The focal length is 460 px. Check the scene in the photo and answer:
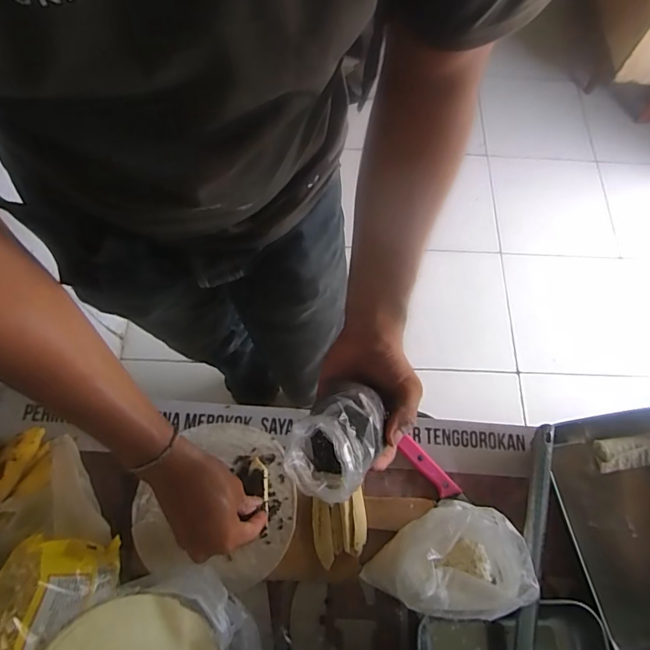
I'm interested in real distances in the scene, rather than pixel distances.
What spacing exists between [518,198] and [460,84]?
1687 millimetres

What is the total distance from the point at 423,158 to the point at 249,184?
143 millimetres

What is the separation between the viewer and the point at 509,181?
1.879m

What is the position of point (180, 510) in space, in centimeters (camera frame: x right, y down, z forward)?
(-13.6, 17.5, 43.0)

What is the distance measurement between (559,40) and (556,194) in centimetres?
61.7

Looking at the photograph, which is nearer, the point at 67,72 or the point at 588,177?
the point at 67,72

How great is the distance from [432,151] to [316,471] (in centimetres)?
27.3

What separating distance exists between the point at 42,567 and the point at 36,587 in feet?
0.053

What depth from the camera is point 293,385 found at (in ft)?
2.407

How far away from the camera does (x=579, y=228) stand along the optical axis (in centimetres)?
166.7

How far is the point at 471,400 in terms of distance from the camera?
141.1cm

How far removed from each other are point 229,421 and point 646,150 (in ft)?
6.831

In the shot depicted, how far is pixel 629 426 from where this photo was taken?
1.947 ft

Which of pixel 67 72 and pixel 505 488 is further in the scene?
pixel 505 488

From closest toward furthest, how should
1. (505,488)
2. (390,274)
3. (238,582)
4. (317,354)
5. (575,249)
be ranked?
(390,274) < (238,582) < (505,488) < (317,354) < (575,249)

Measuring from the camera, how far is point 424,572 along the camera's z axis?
418 millimetres

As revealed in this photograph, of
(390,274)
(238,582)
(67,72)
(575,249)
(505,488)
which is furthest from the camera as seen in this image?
(575,249)

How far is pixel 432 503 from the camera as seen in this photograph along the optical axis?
55.1cm

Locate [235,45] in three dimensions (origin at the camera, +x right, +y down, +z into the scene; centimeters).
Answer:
(-4.2, -13.1, 21.4)

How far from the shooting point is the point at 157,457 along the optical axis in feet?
1.300

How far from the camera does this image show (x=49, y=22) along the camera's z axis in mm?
183

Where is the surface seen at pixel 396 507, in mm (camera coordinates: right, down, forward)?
(85, 217, 544)

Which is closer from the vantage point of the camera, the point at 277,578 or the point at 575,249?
the point at 277,578
